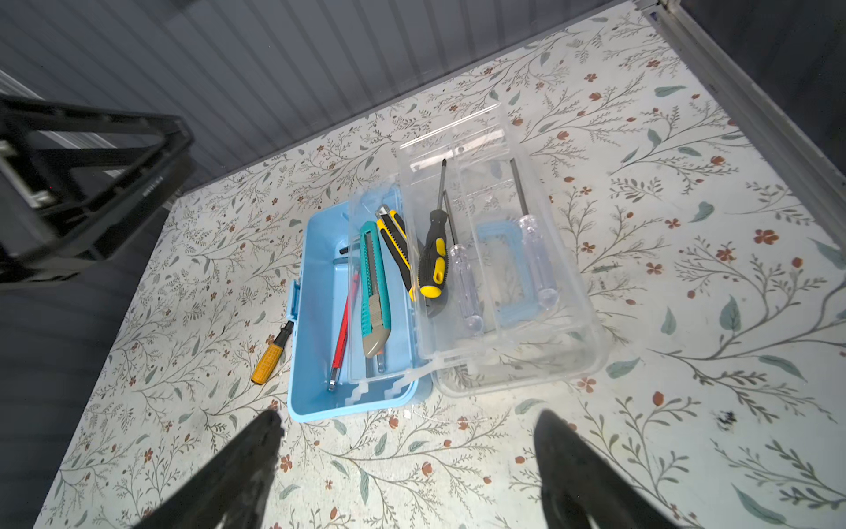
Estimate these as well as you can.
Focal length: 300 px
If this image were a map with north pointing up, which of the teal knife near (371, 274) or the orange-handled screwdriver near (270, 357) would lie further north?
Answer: the teal knife
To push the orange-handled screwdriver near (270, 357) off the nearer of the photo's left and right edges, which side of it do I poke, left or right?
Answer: right
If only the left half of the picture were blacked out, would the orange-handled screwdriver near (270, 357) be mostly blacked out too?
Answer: yes
